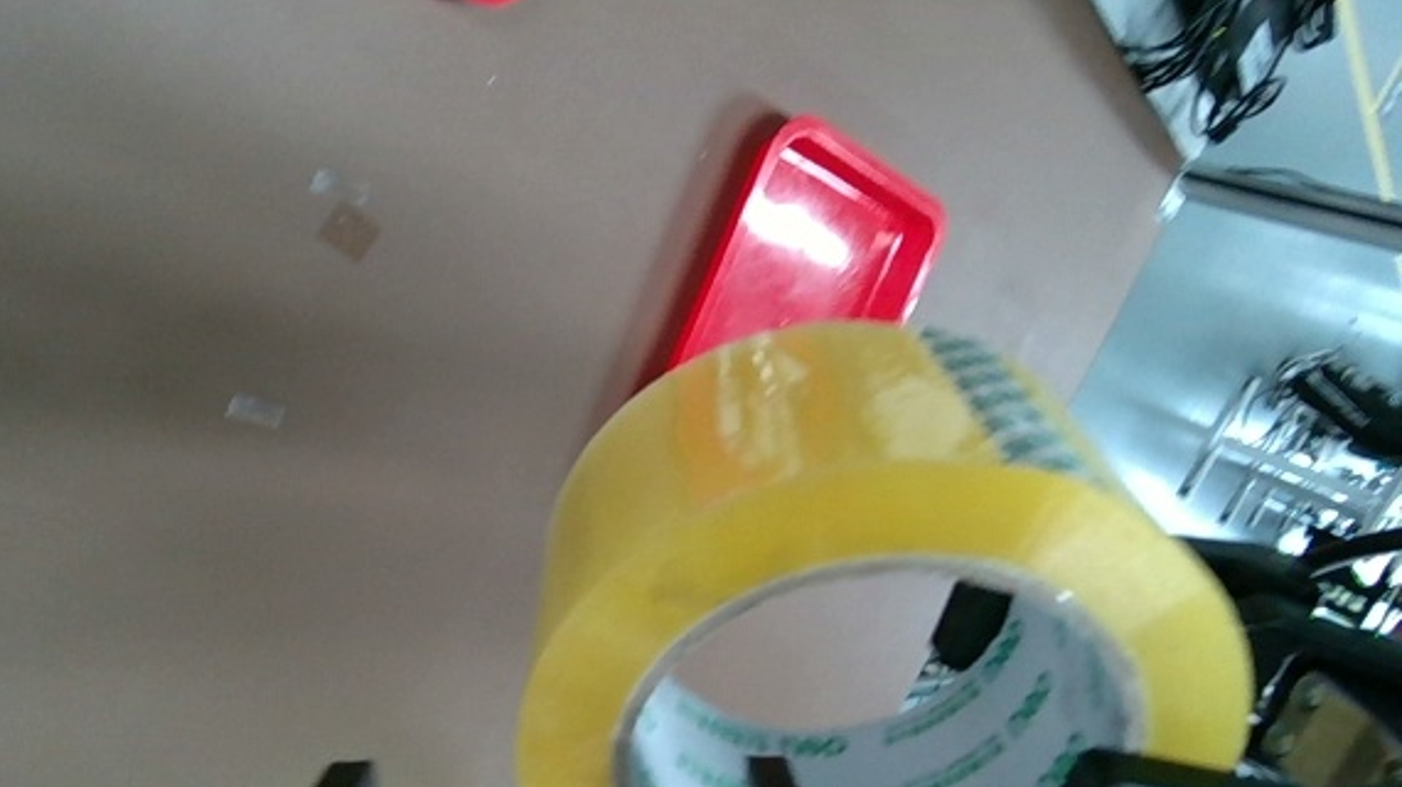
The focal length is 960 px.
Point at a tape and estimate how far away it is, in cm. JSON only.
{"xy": [807, 461], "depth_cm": 17.2}
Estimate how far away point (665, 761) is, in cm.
22.5
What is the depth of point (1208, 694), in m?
0.186
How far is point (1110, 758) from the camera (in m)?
0.193
